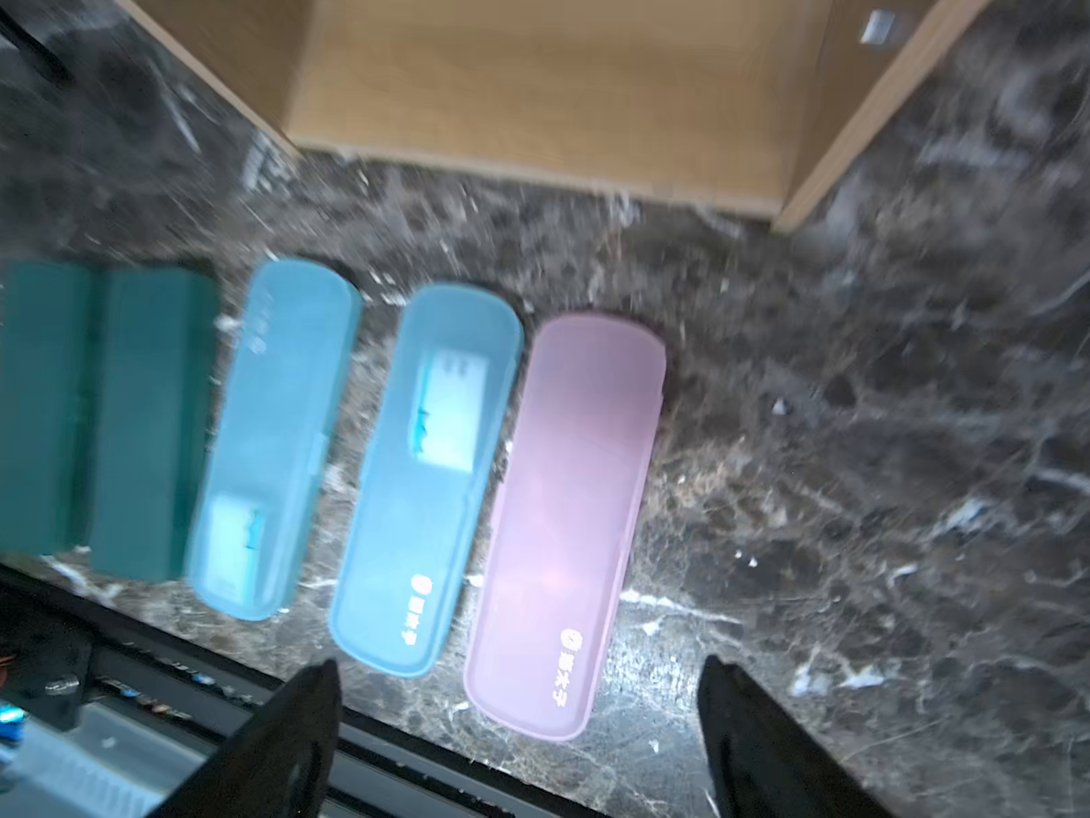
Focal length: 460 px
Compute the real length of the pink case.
22.5 centimetres, roughly.
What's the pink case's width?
roughly 8.2 centimetres
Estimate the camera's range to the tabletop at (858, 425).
Roughly 23.8 centimetres.
